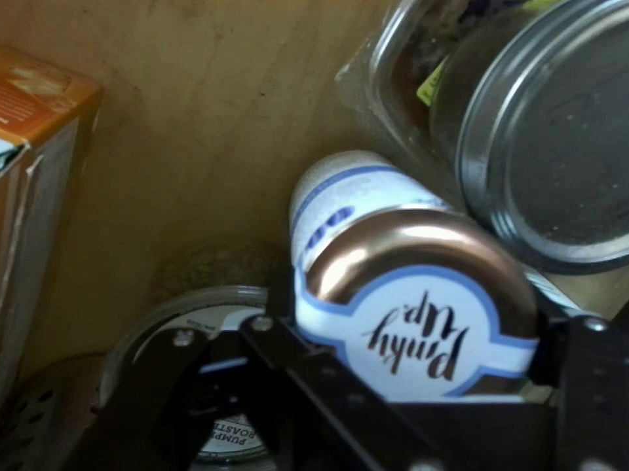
**Question:** Camera-to-metal lid near (x=605, y=131) range?
**Answer:** Roughly 0.141 m.

**Question:** what is distance of the spot at (x=352, y=144) to the camera
**Answer:** It's 0.256 m away.

**Question:** Which of the two, the spot at (x=362, y=415) or the spot at (x=428, y=211), is further from the camera?
**Answer:** The spot at (x=428, y=211), I'd say.

**Question:** how far away is the spot at (x=352, y=144) from the metal lid near (x=605, y=131)
**Answer:** Just about 0.132 m.

**Question:** Which has the larger distance to the camera, the spot at (x=2, y=57) or the spot at (x=107, y=254)?
**Answer:** I'd go with the spot at (x=107, y=254).

**Question:** Depth reading at the spot at (x=181, y=325)?
**Answer:** Roughly 0.205 m.

**Question:** What's the 3D distance the spot at (x=181, y=325) to the spot at (x=2, y=57)?
**Answer:** I get 0.132 m.

**Question:** So how far away from us is the spot at (x=155, y=88) in this picture?
**Answer:** It's about 0.229 m away.

